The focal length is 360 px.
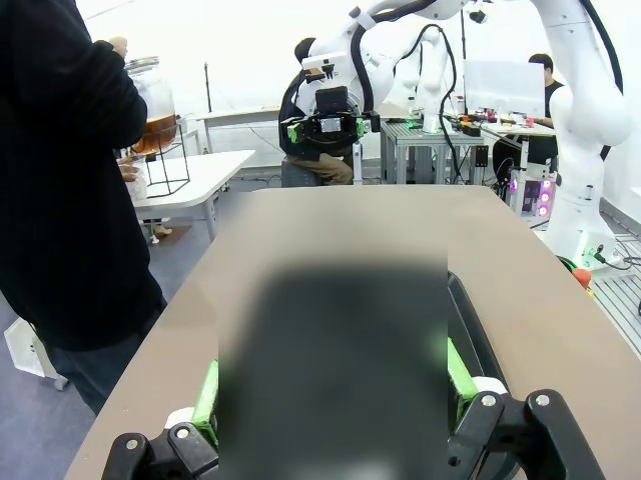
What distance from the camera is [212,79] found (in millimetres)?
3480

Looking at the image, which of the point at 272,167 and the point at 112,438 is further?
the point at 272,167

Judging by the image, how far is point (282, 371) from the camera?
0.321 feet

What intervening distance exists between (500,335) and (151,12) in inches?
176.06

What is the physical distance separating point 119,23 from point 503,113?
13.513ft

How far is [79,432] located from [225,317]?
4.147 ft

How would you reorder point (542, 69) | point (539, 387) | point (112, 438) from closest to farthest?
1. point (112, 438)
2. point (539, 387)
3. point (542, 69)

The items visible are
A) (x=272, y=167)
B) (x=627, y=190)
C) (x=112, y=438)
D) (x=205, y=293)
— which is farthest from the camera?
(x=272, y=167)

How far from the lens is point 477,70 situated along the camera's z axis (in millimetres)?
2154

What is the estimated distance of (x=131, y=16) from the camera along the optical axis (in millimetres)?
2998

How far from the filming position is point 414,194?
79.1 cm

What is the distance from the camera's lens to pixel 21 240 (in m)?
0.350

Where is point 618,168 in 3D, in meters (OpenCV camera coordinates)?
(2.550, -0.811, 2.390)

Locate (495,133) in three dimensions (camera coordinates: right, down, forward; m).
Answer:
(1.107, -0.849, 2.145)

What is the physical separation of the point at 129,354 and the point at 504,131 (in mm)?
2404

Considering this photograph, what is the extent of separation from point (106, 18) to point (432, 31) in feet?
12.095

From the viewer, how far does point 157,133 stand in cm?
80.7

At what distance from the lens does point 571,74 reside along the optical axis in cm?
52.0

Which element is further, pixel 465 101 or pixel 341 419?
pixel 465 101

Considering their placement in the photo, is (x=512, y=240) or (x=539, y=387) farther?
(x=512, y=240)

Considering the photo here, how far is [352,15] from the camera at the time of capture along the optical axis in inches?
23.20

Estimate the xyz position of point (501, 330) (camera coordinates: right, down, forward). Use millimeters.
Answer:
(199, 82, 383)

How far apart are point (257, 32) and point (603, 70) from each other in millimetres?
3691
